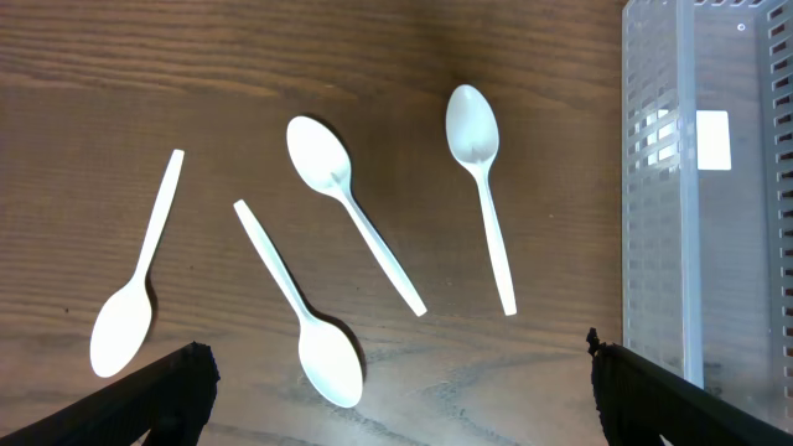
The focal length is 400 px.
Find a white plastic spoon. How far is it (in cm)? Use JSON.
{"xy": [472, 129], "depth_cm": 29.4}
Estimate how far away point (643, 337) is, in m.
0.264
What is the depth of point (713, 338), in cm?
28.6
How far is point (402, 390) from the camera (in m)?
0.288
